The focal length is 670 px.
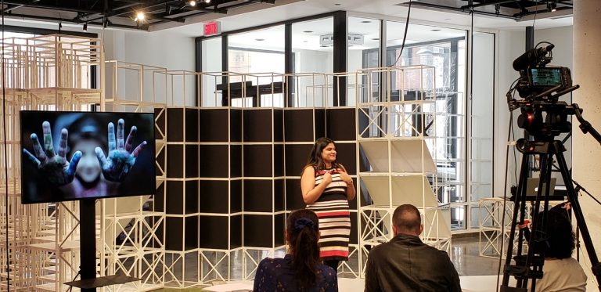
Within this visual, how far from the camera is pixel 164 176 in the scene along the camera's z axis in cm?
684

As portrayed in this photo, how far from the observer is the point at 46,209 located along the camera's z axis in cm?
653

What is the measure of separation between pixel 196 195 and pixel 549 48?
4420 mm

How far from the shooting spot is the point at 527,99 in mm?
3184

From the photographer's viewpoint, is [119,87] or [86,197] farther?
[119,87]

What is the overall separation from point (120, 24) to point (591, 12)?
25.7 ft

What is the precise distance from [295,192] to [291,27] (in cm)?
372

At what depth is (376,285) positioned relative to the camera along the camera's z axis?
9.52 feet

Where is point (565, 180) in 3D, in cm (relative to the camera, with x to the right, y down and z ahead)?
(121, 16, 305)

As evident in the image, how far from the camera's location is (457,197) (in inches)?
415

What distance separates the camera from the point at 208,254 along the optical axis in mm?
8719

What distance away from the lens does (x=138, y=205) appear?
22.1 ft

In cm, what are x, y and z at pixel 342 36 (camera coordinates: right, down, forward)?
(57, -149, 907)

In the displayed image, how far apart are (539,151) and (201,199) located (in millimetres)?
4357

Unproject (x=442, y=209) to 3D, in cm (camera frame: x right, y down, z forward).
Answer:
(210, 94, 991)

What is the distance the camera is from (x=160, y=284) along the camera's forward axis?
272 inches

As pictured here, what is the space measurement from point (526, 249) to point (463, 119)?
2.44 metres

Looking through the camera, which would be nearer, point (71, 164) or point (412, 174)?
point (71, 164)

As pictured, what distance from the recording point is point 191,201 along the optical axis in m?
6.83

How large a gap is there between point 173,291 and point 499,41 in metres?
6.83

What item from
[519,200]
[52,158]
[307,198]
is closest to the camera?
[519,200]

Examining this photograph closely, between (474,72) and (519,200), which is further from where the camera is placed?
(474,72)

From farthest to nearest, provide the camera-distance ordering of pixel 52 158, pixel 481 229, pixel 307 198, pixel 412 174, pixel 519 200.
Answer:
pixel 481 229
pixel 412 174
pixel 307 198
pixel 52 158
pixel 519 200
